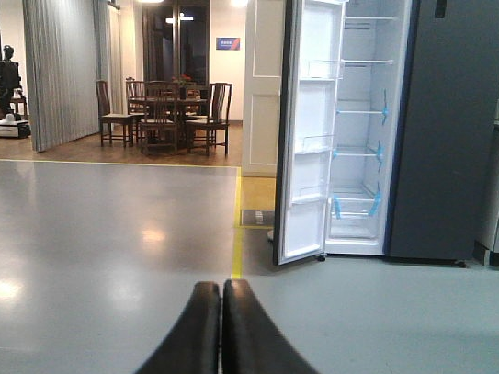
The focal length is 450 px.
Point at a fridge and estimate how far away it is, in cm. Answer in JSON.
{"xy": [391, 80], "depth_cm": 260.2}
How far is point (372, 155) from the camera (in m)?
2.871
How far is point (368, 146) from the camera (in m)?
2.998
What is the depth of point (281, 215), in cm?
241.6
